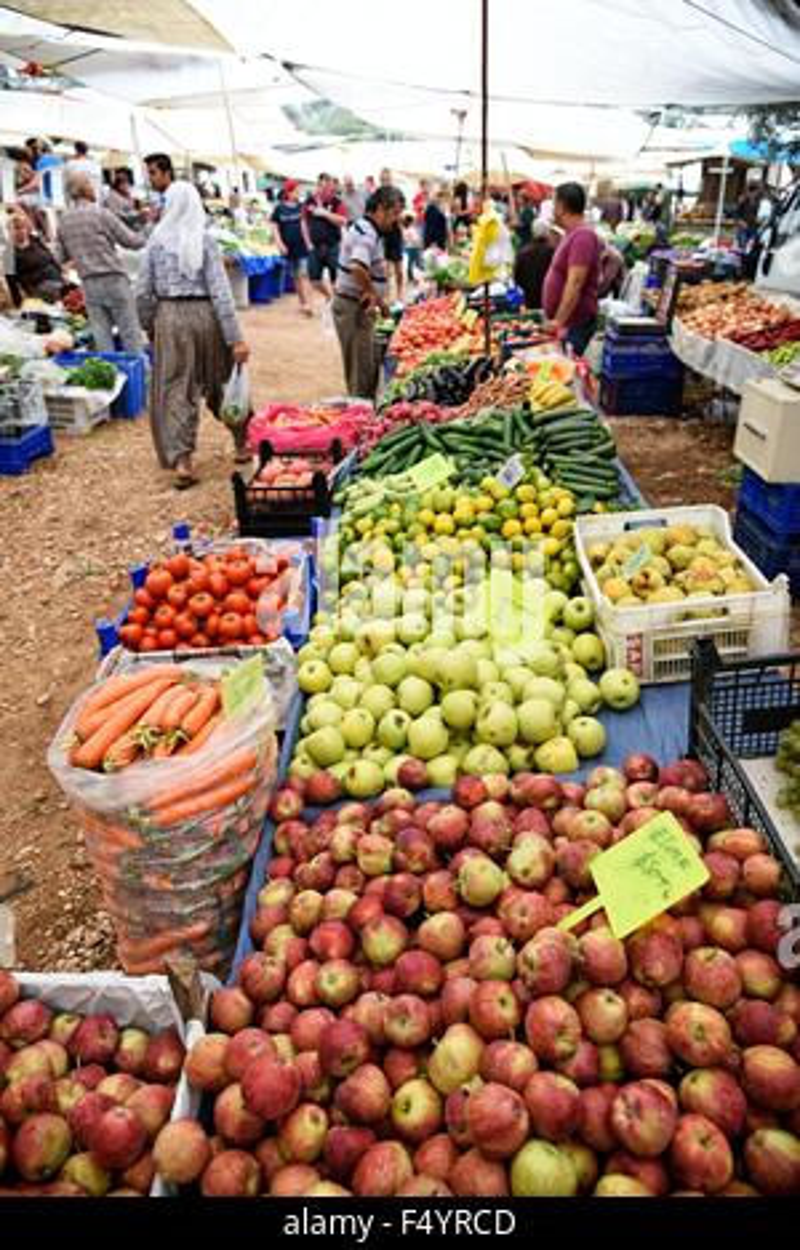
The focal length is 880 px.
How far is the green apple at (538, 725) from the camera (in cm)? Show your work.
Edge pixels: (536, 698), (536, 746)
Actual span ≈ 14.5 cm
Span in the image = 746 − 698 = 48 px
Distance = focal length × actual span ÷ span in the image = 880 × 14.5 ÷ 48 = 265.8 cm
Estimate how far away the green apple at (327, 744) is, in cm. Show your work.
Edge pixels: (308, 756), (344, 738)
Actual span ≈ 12.1 cm
Span in the image = √((344 − 308)² + (756 − 738)²) = 40 px
Distance = focal length × actual span ÷ span in the image = 880 × 12.1 ÷ 40 = 266.2 cm
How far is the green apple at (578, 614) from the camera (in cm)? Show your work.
Edge pixels: (579, 595), (579, 633)
Actual span ≈ 13.5 cm
Span in the image = 633 − 595 = 38 px
Distance = focal length × actual span ÷ span in the image = 880 × 13.5 ÷ 38 = 312.6 cm
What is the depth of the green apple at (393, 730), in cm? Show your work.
Edge pixels: (395, 707), (395, 752)
Actual span ≈ 13.5 cm
Span in the image = 752 − 707 = 45 px
Distance = focal length × actual span ÷ span in the image = 880 × 13.5 ÷ 45 = 264.0 cm
